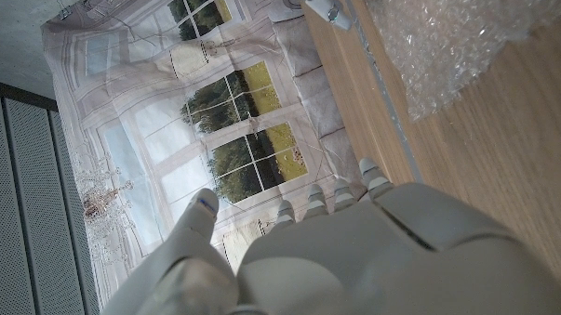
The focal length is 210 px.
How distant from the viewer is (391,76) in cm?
28.3

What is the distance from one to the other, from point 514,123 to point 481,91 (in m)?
0.032

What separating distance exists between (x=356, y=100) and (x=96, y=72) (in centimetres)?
79.4

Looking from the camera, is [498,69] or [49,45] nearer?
[498,69]

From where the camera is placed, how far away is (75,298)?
1.078 metres

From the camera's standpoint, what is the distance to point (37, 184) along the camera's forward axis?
1.135 meters

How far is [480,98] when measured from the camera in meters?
0.168

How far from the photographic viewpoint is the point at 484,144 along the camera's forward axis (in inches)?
6.92

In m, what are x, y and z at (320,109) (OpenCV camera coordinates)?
(0.114, -0.125, 0.591)

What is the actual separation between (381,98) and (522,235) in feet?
0.711

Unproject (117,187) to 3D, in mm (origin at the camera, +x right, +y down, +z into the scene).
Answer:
(-485, 83, 617)

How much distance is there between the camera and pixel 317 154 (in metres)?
0.560

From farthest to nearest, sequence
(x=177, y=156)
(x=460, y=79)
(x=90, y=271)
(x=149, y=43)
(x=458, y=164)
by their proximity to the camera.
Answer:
(x=90, y=271), (x=149, y=43), (x=177, y=156), (x=458, y=164), (x=460, y=79)

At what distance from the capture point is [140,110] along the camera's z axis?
0.616 m

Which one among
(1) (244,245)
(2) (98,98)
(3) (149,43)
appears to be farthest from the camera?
(3) (149,43)

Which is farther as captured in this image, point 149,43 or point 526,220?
point 149,43

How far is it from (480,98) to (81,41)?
1062 millimetres

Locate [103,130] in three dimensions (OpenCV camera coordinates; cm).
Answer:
(-53.9, -7.5, 63.8)

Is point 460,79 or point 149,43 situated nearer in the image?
point 460,79

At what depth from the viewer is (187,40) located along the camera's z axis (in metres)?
0.698

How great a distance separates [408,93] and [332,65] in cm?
29.4

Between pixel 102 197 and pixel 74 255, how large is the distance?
2.930 feet

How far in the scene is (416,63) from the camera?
22.5 cm
